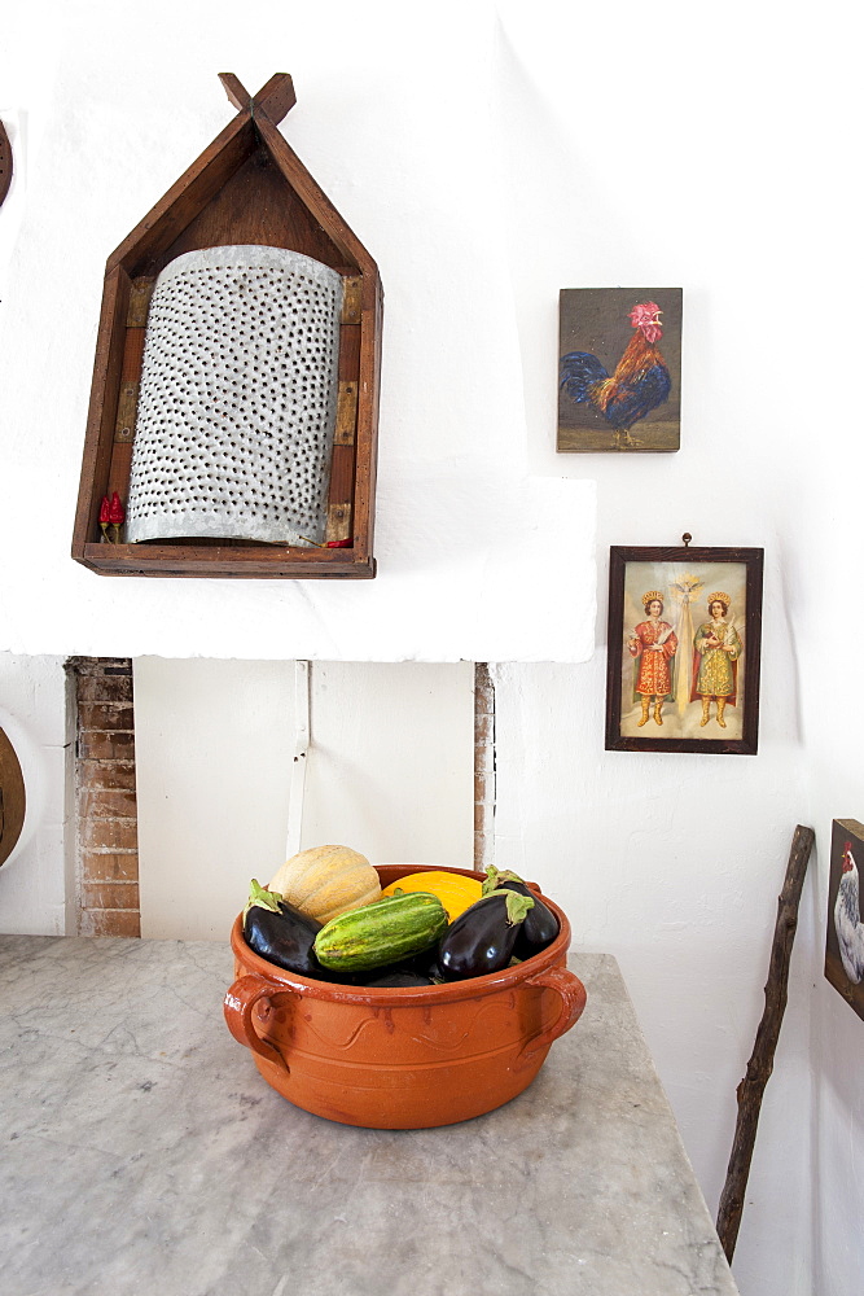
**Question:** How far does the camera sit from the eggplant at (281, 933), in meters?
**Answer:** 1.3 m

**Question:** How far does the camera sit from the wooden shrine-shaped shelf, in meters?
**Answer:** 1.6 m

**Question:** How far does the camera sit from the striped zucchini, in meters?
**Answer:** 1.3 m

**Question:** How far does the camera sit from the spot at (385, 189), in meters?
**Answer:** 1.6 m

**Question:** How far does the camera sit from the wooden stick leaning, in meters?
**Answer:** 1.8 m

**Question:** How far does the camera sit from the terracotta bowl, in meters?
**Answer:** 1.2 m

